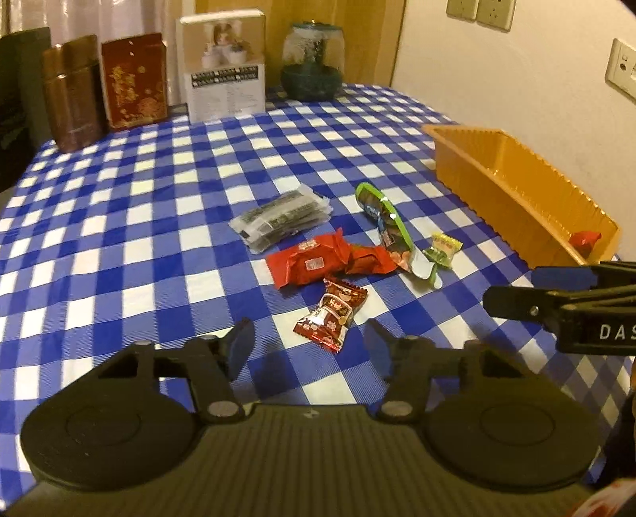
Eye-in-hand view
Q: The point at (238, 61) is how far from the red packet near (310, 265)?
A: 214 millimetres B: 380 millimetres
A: B
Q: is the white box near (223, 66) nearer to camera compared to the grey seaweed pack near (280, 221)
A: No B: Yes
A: A
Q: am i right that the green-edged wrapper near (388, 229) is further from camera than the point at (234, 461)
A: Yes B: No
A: A
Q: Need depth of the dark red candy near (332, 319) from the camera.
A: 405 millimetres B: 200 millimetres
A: B
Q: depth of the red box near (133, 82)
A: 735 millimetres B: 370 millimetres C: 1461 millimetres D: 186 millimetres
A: B
